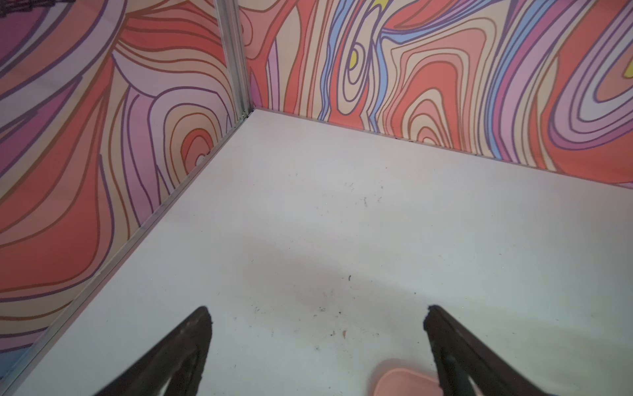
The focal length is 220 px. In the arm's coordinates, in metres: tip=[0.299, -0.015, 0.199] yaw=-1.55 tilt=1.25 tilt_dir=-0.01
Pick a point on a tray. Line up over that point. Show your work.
Tray: pixel (404, 382)
Going straight down, the gripper lands at: (300, 386)
Gap right in the picture ~ 0.108 m
Gap up in the picture ~ 0.002 m
Picture right, in the arm's axes = (cos(yaw), sin(yaw)) = (cos(-1.55), sin(-1.55)) = (0.021, -1.000)
Picture up, in the arm's axes = (-sin(yaw), cos(yaw)) = (1.000, 0.021)
Move = gap right * picture right + gap up * picture up = 0.108 * (0.021, -1.000) + 0.002 * (1.000, 0.021) = (0.004, -0.108) m
Goal = tip + move = (0.299, -0.015) + (0.004, -0.108) = (0.303, -0.123) m
Distance to move = sqrt(0.004**2 + (-0.108)**2) = 0.108 m
Already lined up (within 0.02 m)? 0.108 >= 0.02, so no
